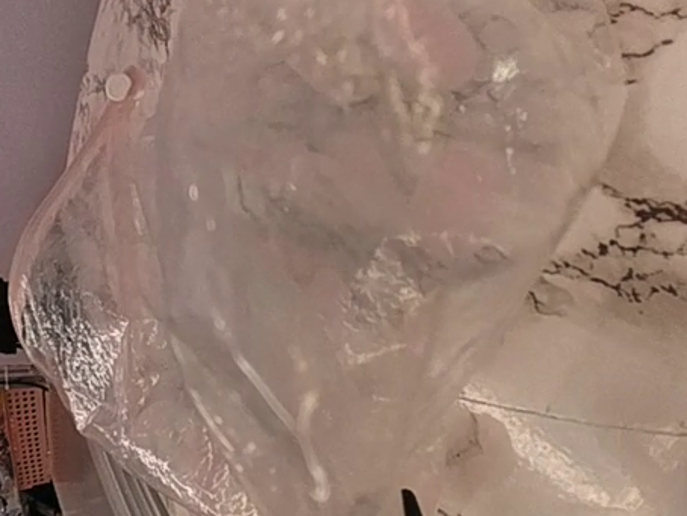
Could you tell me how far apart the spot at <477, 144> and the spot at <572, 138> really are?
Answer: 2.8 centimetres
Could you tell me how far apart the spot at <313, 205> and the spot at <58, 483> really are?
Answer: 93.2 centimetres
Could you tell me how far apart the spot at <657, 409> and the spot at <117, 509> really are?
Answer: 50.5 centimetres
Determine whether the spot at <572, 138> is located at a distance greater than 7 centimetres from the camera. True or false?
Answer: True
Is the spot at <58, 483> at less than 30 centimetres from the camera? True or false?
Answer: False
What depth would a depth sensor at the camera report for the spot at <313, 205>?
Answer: 18.0 centimetres
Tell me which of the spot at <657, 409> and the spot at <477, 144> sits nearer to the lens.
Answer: The spot at <657, 409>
